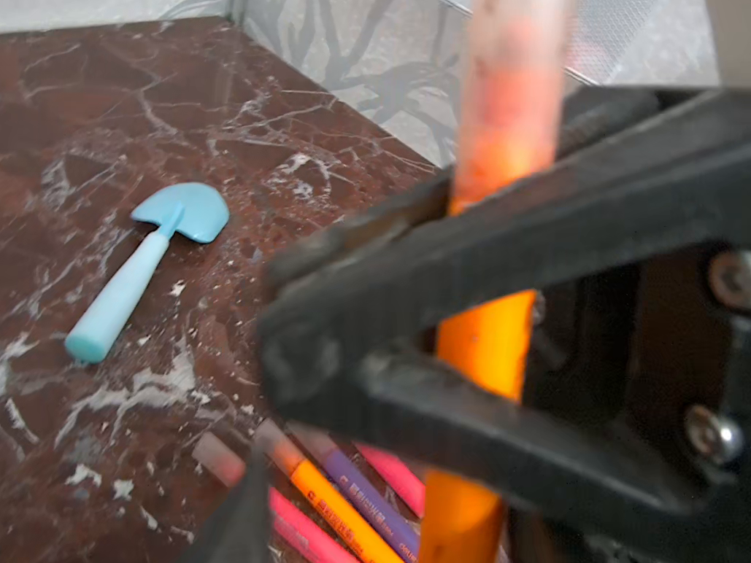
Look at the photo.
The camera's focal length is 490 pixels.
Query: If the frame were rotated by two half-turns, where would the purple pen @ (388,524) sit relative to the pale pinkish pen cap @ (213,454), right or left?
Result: right
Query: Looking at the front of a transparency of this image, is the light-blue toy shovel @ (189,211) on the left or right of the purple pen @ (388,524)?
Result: left
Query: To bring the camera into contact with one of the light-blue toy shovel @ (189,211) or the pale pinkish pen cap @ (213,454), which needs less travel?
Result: the pale pinkish pen cap
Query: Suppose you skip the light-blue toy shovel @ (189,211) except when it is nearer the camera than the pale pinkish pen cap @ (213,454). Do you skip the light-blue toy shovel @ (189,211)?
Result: yes
